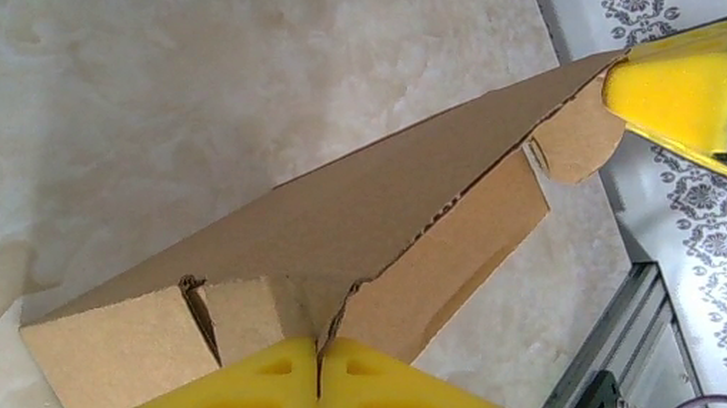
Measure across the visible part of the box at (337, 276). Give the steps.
Physical size ≈ 22.9 cm
Edges: (62, 402), (613, 151)
Size in the image = √((613 − 62)² + (402 − 151)²) = 605 px
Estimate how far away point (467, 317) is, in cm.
42.0
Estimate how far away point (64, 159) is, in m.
0.254
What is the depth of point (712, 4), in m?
0.576
